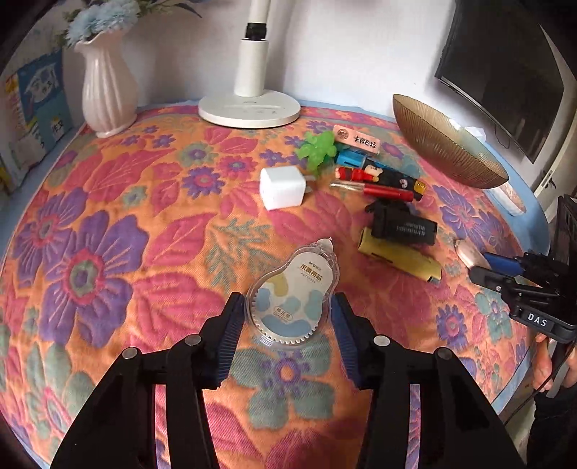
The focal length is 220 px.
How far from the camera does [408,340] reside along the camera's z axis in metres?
0.125

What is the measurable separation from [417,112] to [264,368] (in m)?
0.529

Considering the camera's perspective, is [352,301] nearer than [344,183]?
Yes

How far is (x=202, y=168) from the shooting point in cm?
19.6

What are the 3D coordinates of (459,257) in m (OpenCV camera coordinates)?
(0.183, 0.017, 0.181)

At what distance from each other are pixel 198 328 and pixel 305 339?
0.060 m

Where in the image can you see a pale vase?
(108,90)

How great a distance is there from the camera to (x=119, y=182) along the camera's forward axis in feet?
0.551

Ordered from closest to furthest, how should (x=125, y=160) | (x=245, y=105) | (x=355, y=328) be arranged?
(x=355, y=328), (x=125, y=160), (x=245, y=105)

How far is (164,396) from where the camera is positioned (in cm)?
8.3

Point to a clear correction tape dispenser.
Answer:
(292,299)

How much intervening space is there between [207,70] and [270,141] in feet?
0.807

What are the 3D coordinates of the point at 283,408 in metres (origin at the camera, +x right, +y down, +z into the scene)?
(-0.001, 0.088, 0.093)

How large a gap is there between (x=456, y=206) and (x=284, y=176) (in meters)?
0.250

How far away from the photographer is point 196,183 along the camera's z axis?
0.182m

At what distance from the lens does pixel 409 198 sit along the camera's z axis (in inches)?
6.75

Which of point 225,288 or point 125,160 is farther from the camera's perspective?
point 125,160

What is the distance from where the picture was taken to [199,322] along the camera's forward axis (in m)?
0.115

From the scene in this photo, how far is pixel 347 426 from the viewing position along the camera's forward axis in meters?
0.088
